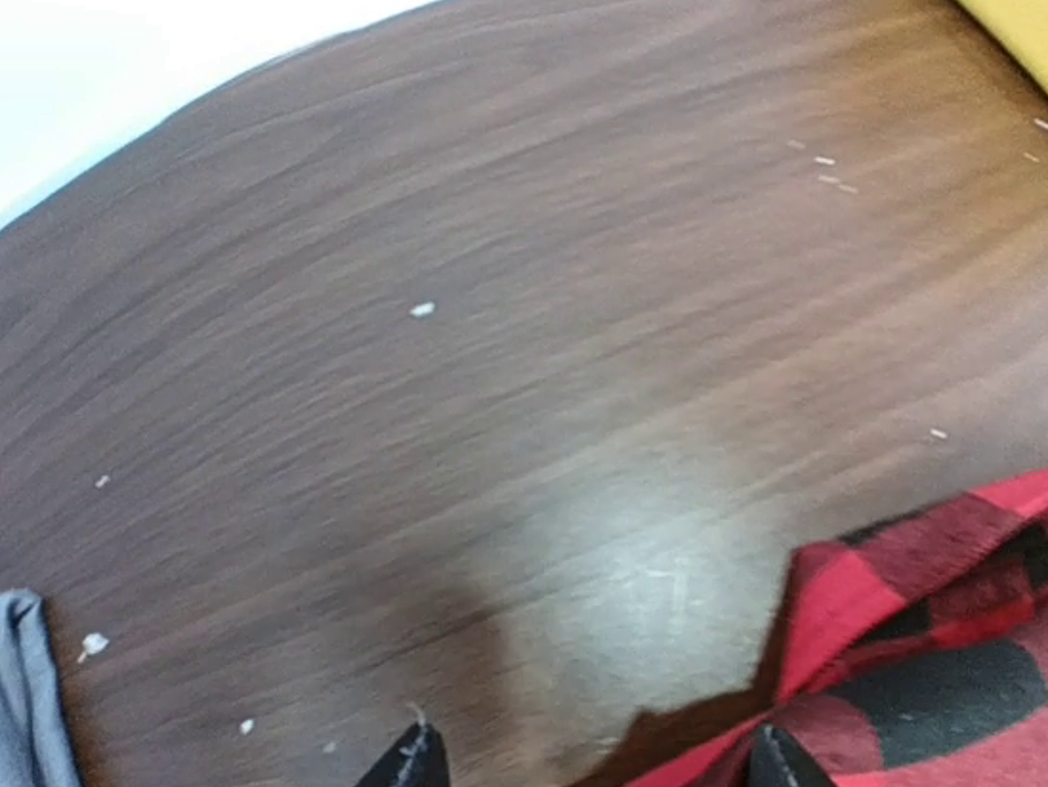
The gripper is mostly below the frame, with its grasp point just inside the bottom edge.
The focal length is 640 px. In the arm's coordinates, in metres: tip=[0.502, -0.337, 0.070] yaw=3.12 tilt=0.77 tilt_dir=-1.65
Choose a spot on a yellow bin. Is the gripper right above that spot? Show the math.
Yellow bin: at (1035, 4)
Where the gripper would land: (583, 722)
Gap right in the picture ≈ 0.191 m
Gap up in the picture ≈ 0.258 m
Picture right, in the arm's axes = (cos(yaw), sin(yaw)) = (cos(3.12), sin(3.12)) = (-1.000, 0.022)
Picture up, in the arm's axes = (-sin(yaw), cos(yaw)) = (-0.022, -1.000)
Move = gap right × picture right + gap up × picture up = 0.191 × (-1.000, 0.022) + 0.258 × (-0.022, -1.000) = (-0.197, -0.254) m
Target = tip + move = (0.502, -0.337) + (-0.197, -0.254) = (0.305, -0.591) m
Distance to move = √((-0.197)² + (-0.254)²) = 0.321 m
Lined up (within 0.02 m)? 0.321 ≥ 0.02, so no
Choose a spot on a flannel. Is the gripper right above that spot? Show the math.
Flannel: at (984, 675)
Where the gripper would land: (583, 722)
Gap right in the picture ≈ 0.075 m
Gap up in the picture ≈ 0.008 m
Picture right, in the arm's axes = (cos(yaw), sin(yaw)) = (cos(3.12), sin(3.12)) = (-1.000, 0.022)
Picture up, in the arm's axes = (-sin(yaw), cos(yaw)) = (-0.022, -1.000)
Move = gap right × picture right + gap up × picture up = 0.075 × (-1.000, 0.022) + 0.008 × (-0.022, -1.000) = (-0.075, -0.006) m
Target = tip + move = (0.502, -0.337) + (-0.075, -0.006) = (0.427, -0.343) m
Distance to move = √((-0.075)² + (-0.006)²) = 0.075 m
Lined up (within 0.02 m)? 0.075 ≥ 0.02, so no
